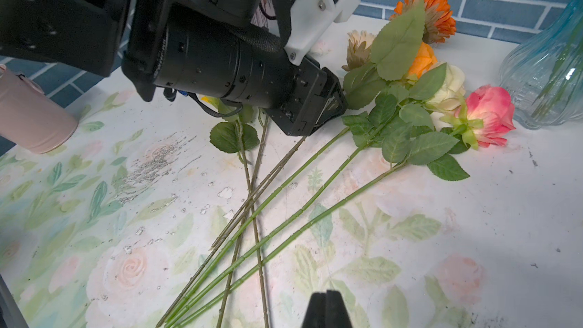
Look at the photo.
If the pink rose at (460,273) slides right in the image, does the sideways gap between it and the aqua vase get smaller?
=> yes
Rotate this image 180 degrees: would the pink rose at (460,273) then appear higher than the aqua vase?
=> yes
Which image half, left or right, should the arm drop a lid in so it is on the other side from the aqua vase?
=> left
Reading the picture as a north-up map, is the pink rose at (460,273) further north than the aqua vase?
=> no
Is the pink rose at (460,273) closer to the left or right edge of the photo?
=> right
